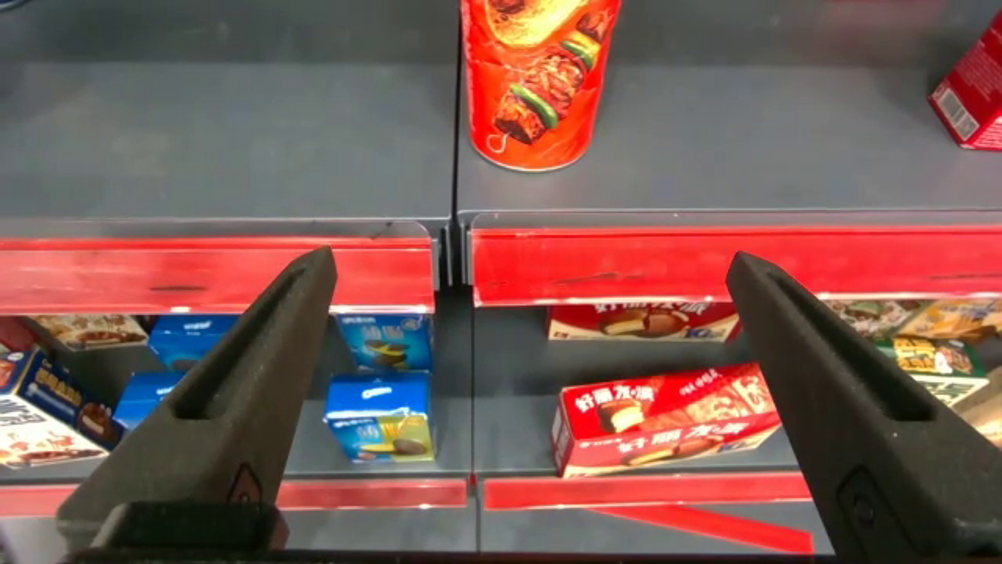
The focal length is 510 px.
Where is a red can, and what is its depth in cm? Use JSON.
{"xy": [533, 79], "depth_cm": 22.5}
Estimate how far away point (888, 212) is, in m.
0.250
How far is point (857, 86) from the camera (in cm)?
30.8
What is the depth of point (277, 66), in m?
0.325
